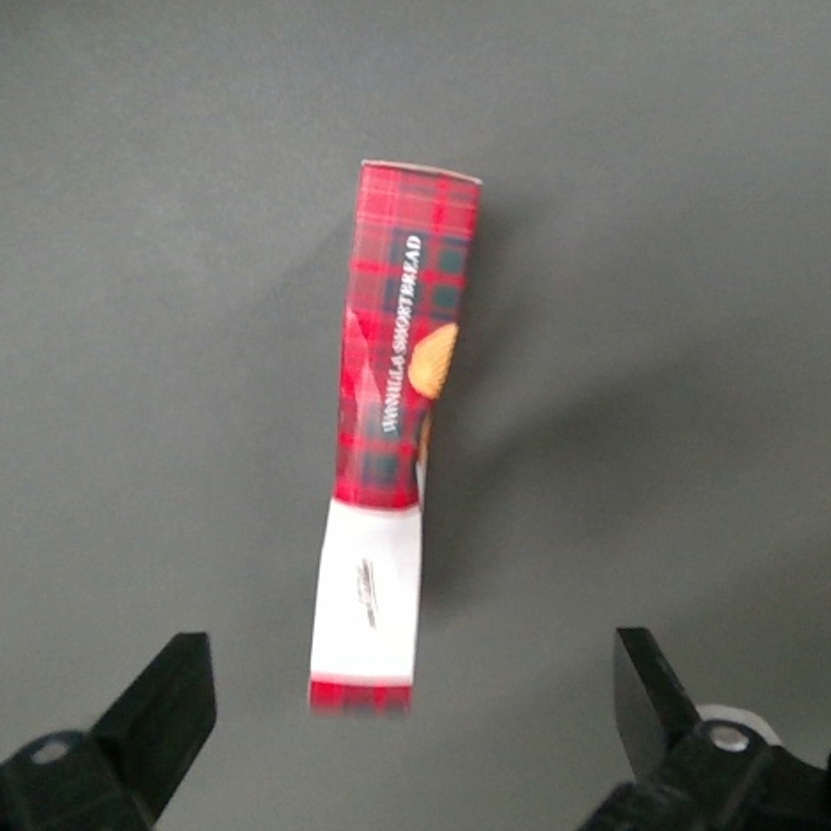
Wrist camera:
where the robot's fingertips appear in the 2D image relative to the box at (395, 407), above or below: below
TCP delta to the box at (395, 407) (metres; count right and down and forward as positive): (-0.011, -0.039, +0.096)
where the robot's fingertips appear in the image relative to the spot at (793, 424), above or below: below
